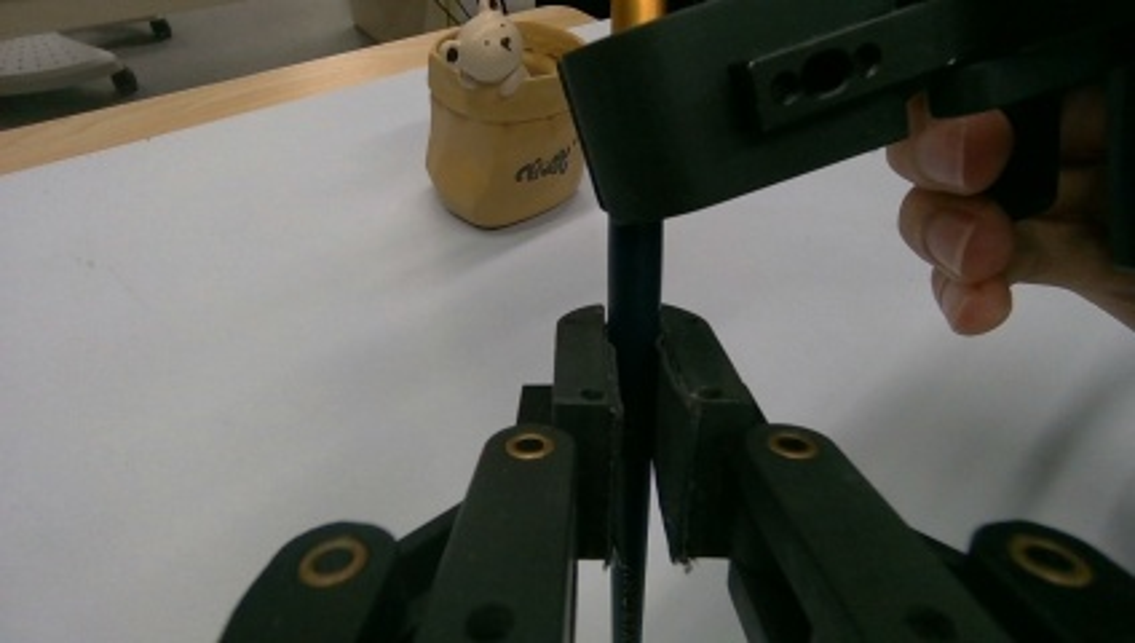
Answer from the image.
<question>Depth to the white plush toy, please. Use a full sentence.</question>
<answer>The z-distance from the camera to the white plush toy is 23.0 centimeters.</answer>
